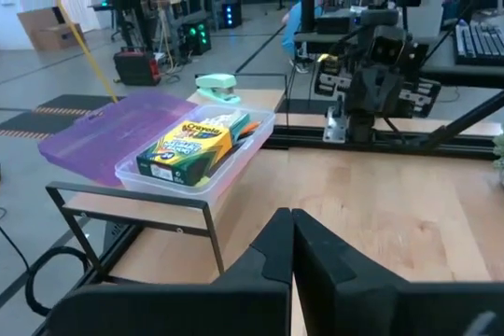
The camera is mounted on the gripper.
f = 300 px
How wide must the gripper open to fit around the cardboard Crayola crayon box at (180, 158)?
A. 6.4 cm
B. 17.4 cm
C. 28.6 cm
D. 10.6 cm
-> D.
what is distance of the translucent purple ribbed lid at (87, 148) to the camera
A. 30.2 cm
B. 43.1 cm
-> B.
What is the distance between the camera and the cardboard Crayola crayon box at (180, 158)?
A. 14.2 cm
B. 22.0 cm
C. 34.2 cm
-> C.
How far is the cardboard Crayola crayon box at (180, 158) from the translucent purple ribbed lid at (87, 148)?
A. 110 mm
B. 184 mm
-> B.
